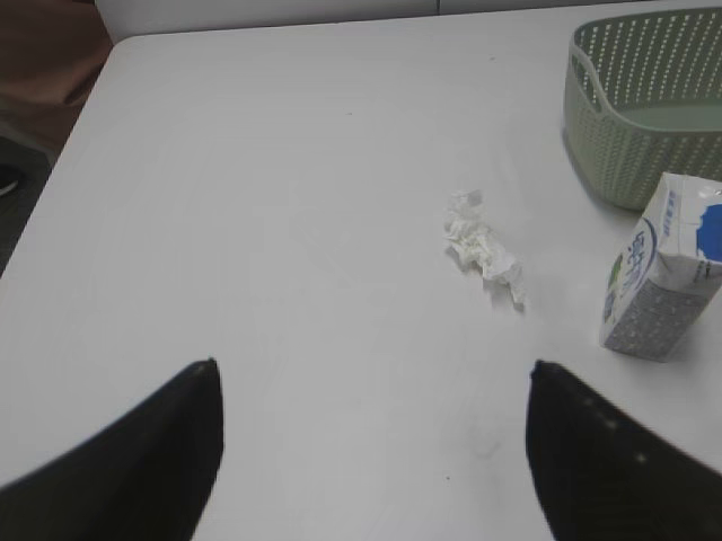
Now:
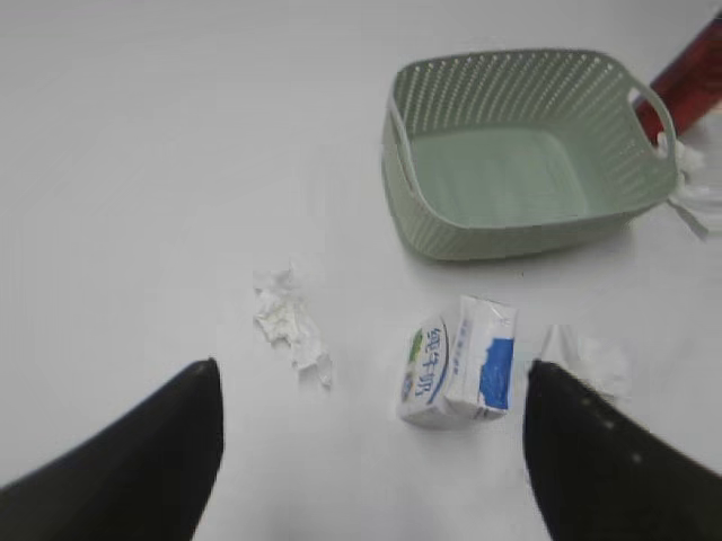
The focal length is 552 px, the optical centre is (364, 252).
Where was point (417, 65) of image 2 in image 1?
[599, 28]
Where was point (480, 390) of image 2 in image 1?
[698, 248]
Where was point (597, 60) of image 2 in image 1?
out of view
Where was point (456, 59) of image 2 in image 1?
[637, 22]
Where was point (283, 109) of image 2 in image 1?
[469, 103]
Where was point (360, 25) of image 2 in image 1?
[537, 43]
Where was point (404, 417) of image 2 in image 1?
[609, 342]
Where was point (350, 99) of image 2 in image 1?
[530, 93]
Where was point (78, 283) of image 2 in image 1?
[298, 222]
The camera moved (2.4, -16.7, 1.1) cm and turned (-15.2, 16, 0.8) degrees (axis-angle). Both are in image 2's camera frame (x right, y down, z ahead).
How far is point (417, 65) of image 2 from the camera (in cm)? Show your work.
Same point in image 1: (599, 28)
Lens distortion: small
Corrected for the turn = (599, 28) rotated by (15.2, -16, -0.8) degrees = (449, -143)
Shift in y = -143 − 65 = -208 px
Pixels from centre = -143 − 252 = -395 px
Depth = (focal length × move down − pixels from centre × move ahead) / shift = (552 × (-16.7) − (-395) × 1.1) / (-208) = (-9218.4 − (-434.5)) / (-208) = -8783.9 / (-208) = 42.2 cm
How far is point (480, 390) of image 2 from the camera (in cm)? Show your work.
Same point in image 1: (698, 248)
Lens distortion: small
Corrected for the turn = (698, 248) rotated by (15.2, -16, -0.8) degrees = (520, 103)
Shift in y = 103 − 390 = -287 px
Pixels from centre = 103 − 252 = -149 px
Depth = (focal length × move down − pixels from centre × move ahead) / shift = (552 × (-16.7) − (-149) × 1.1) / (-287) = (-9218.4 − (-163.9)) / (-287) = -9054.5 / (-287) = 31.5 cm
